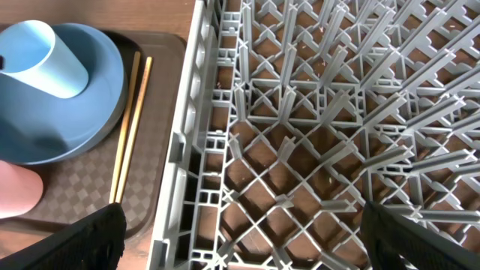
Operator: In this picture, the light-blue cup is left of the gripper or right?
Robot: Left.
Operator: The light-blue cup — depth?
Robot: 0.271 m.
